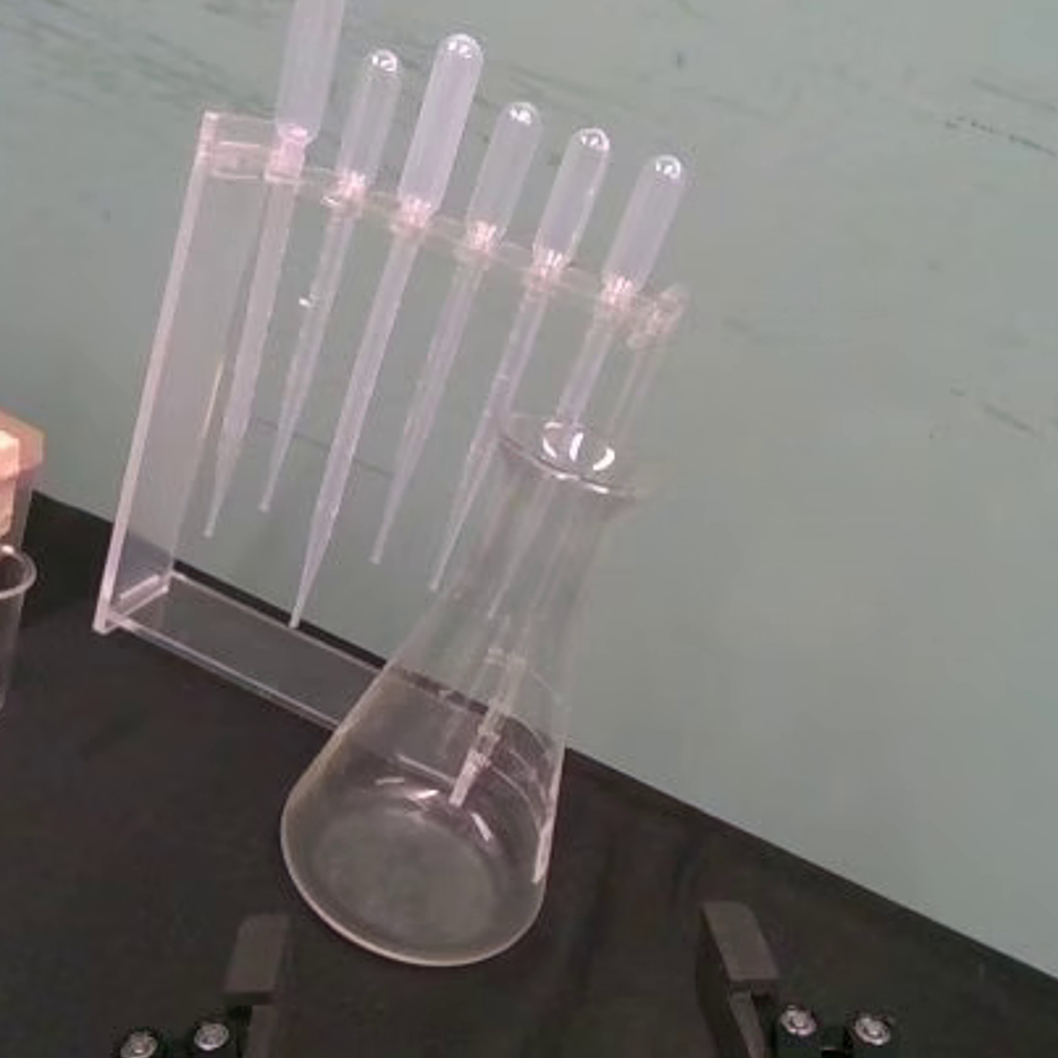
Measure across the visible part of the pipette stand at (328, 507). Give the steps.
Actual size ≈ 18.4 cm
Edge pixels: (258, 692), (442, 214)
Apparent size = √((442 - 258)² + (692 - 214)²) = 512 px
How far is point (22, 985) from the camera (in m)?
0.253
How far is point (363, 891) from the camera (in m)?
0.308
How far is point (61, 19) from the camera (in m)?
0.674
